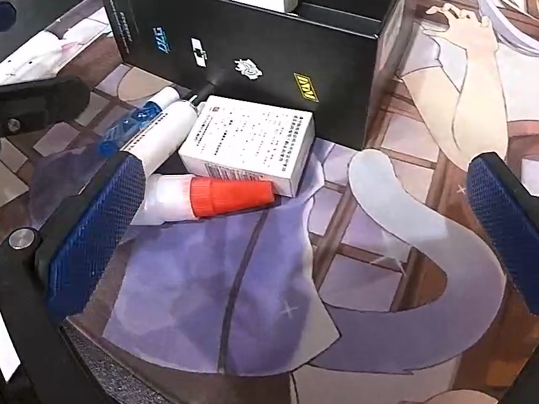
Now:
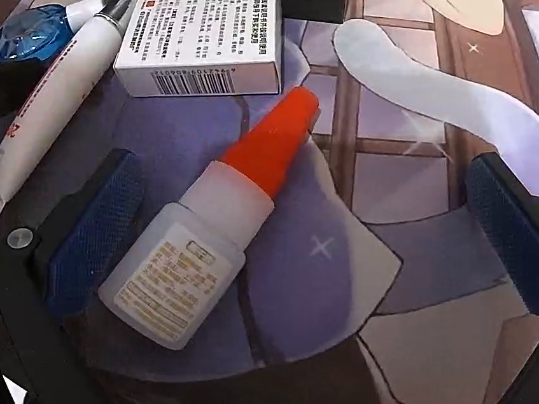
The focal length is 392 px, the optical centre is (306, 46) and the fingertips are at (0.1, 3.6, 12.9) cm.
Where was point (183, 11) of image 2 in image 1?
[237, 122]
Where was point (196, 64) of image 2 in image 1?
[236, 166]
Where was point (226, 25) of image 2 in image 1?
[264, 141]
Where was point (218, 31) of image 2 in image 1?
[257, 145]
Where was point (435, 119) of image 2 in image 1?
[405, 242]
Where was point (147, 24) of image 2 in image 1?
[210, 126]
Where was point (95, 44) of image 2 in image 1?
[169, 132]
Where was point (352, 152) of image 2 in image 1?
[333, 253]
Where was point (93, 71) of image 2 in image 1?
[163, 151]
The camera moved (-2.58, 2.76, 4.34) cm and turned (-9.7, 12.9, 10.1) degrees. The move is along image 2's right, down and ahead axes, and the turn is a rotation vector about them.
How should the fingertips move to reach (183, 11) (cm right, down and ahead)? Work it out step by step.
In image 1: (237, 122)
Lens distortion: small
Without the rotation = (237, 122) rotated by (9.7, -12.9, -10.1) degrees = (153, 77)
Shift in y = 77 − 11 = 66 px
Pixels from centre = 77 − 46 = 31 px
Depth = (focal length × move down − pixels from centre × move ahead) ÷ shift = (392 × 2.76 − 31 × 4.34) ÷ 66 = (1081.92 − 134.54) ÷ 66 = 947.38 ÷ 66 = 14.4 cm
Right of the camera ≈ -4.7 cm
Down from the camera ≈ -1.3 cm
From the fingertips = (right, down, depth) − fingertips = (-4.7, -1.3, 14.4) − (0.1, 3.6, 12.9) = (-4.8, -4.9, 1.5) cm
Between the fingers? no
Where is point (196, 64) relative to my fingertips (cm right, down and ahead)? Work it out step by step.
In image 1: (236, 166)
Lens distortion: too large to triangulate
Depth by eye ≈ 12.1 cm
Right of the camera = (x − centre x) × depth ÷ focal length = (196 − 306) × 12.1 ÷ 392 = -3.4 cm
Down from the camera = (y − centre y) × depth ÷ focal length = (64 − 46) × 12.1 ÷ 392 = 0.6 cm
From the fingertips = (right, down, depth) − fingertips = (-3.4, 0.6, 12.1) − (0.1, 3.6, 12.9) = (-3.5, -3.0, -0.8) cm
Between the fingers? no
